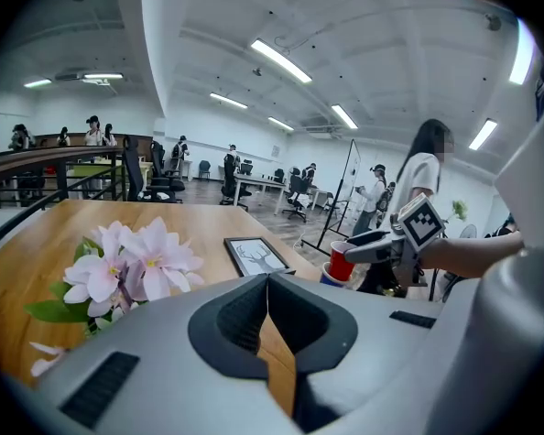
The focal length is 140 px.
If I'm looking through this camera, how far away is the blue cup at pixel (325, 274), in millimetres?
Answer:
Roughly 301 mm.
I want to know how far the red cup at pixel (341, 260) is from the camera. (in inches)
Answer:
Around 10.9 in.
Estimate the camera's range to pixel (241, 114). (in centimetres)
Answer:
About 472.5 cm.
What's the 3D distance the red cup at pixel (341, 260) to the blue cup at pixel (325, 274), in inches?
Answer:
~2.1 in
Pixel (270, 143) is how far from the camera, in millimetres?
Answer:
5783 mm.
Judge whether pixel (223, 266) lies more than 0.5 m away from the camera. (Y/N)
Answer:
N
